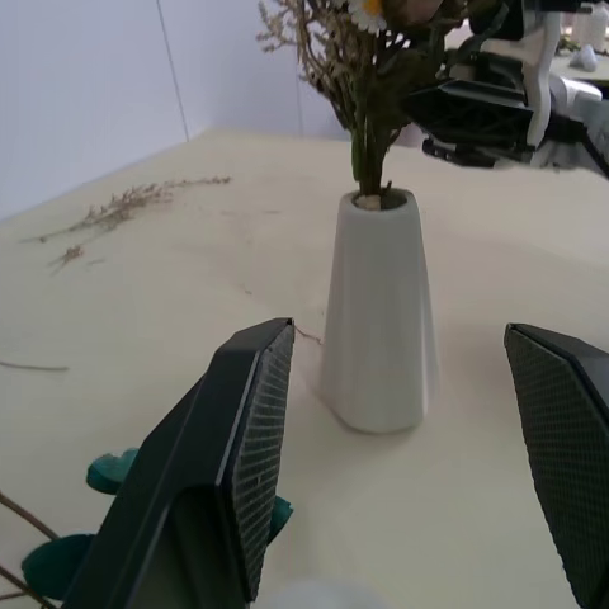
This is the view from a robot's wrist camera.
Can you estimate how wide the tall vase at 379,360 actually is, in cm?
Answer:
5.7 cm.
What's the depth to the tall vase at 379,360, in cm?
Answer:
27.8 cm.
